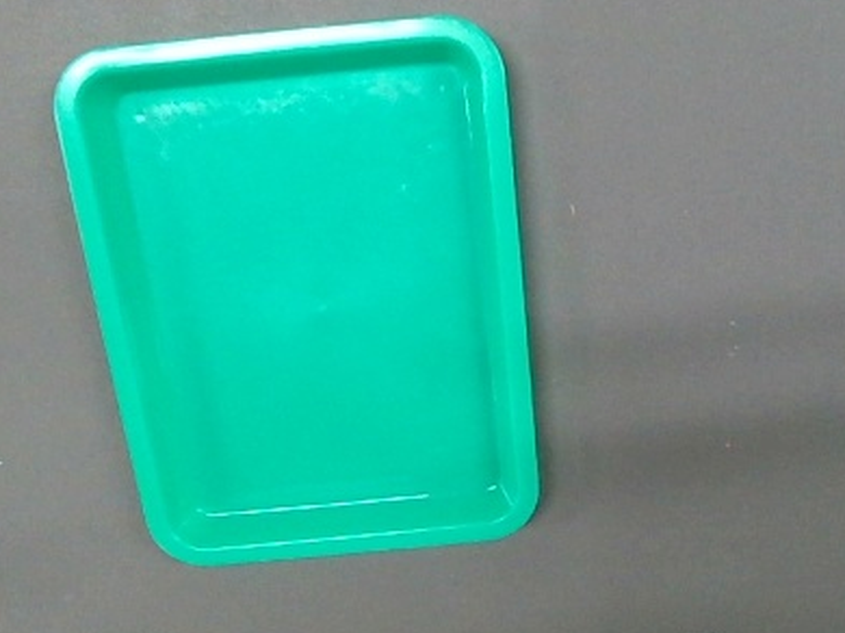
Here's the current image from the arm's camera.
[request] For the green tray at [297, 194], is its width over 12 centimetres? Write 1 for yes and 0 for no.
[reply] 1
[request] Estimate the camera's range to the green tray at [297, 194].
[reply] around 53 centimetres
